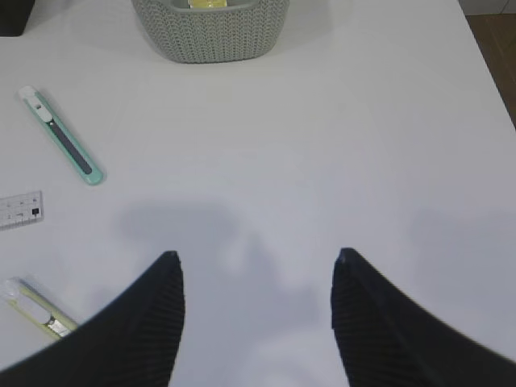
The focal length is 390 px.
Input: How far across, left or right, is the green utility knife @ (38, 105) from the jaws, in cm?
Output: Left by 19.5 centimetres.
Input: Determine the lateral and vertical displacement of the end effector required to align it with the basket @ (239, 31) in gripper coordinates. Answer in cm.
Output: Left by 0.9 centimetres, up by 4.5 centimetres.
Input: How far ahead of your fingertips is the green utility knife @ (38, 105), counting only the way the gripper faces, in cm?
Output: 26.8 centimetres.
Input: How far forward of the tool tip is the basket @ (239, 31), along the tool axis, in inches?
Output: 11.2 inches.
